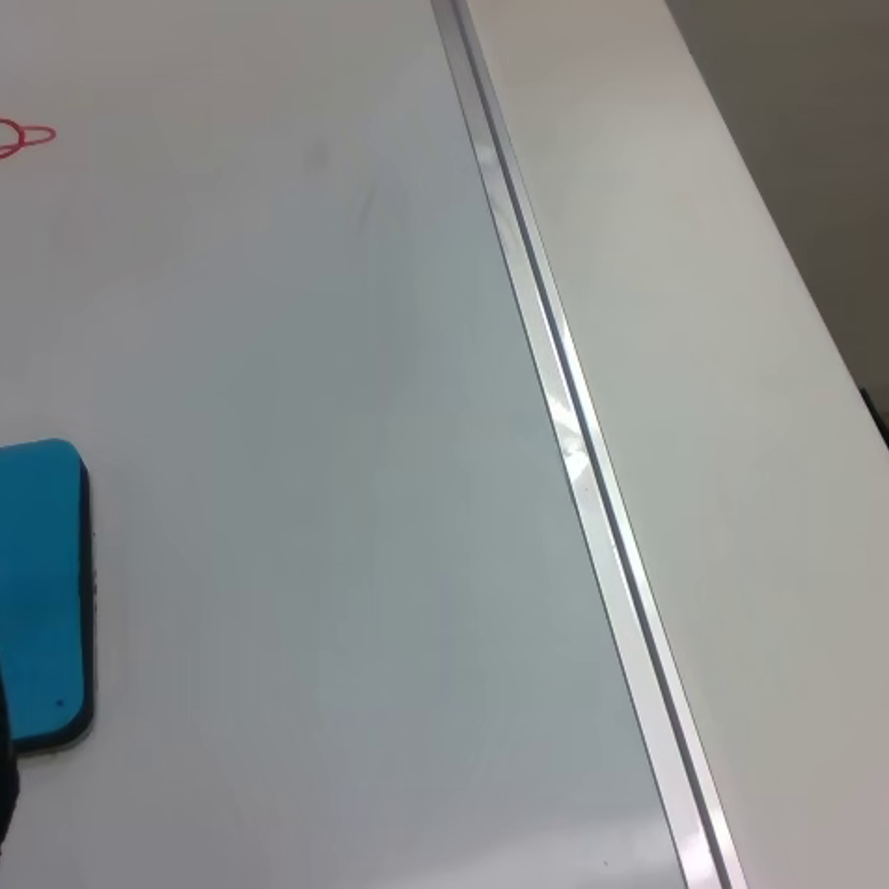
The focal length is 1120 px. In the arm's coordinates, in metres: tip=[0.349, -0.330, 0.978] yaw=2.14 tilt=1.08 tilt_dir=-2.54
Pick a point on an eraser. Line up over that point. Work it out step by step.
Eraser: pixel (15, 589)
Where the gripper would land: below the picture
Offset right in the picture ≈ -0.167 m
Offset up in the picture ≈ 0.164 m
Picture right, in the arm's axes = (cos(yaw), sin(yaw)) = (cos(2.14), sin(2.14)) = (-0.539, 0.842)
Picture up, in the arm's axes = (-sin(yaw), cos(yaw)) = (-0.842, -0.539)
Move = offset right * picture right + offset up * picture up = -0.167 * (-0.539, 0.842) + 0.164 * (-0.842, -0.539) = (-0.048, -0.229) m
Goal = tip + move = (0.349, -0.330) + (-0.048, -0.229) = (0.301, -0.559) m
Length of the move = sqrt((-0.048)^2 + (-0.229)^2) = 0.234 m
Lined up to begin with (within 0.02 m)? 0.234 >= 0.02, so no
